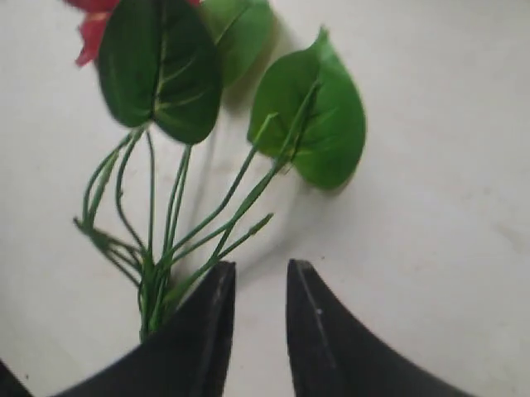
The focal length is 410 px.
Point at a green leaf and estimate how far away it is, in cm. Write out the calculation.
Position in the image: (308, 87)
Edges: (273, 64), (350, 176)
Apparent size = sqrt((350 - 273)^2 + (176 - 64)^2) = 136 px
Real size ≈ 8.2 cm
Depth = focal length * real size / apparent size = 410 * 8.2 / 136 = 24.7 cm
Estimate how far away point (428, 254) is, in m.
0.228
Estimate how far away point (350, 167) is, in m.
0.253
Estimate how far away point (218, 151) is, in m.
0.288
